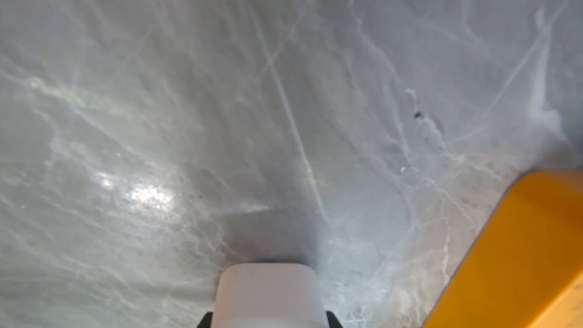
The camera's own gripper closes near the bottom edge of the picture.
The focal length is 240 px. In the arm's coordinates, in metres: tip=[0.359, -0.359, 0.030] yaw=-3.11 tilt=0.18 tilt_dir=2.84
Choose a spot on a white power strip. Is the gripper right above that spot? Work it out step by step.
White power strip: at (268, 312)
Going straight down, the gripper lands at: (271, 324)
Error right in the image ≈ -0.002 m
Error up in the image ≈ 0.023 m
Image right, in the arm's axes = (cos(yaw), sin(yaw)) = (cos(-3.11), sin(-3.11)) = (-1.000, -0.032)
Image up, in the arm's axes = (-sin(yaw), cos(yaw)) = (0.032, -1.000)
Move = error right * image right + error up * image up = -0.002 * (-1.000, -0.032) + 0.023 * (0.032, -1.000) = (0.003, -0.023) m
Target = tip + move = (0.359, -0.359) + (0.003, -0.023) = (0.362, -0.382) m
Length of the move = sqrt(0.003^2 + (-0.023)^2) = 0.023 m
Lined up (within 0.02 m)? 0.023 >= 0.02, so no
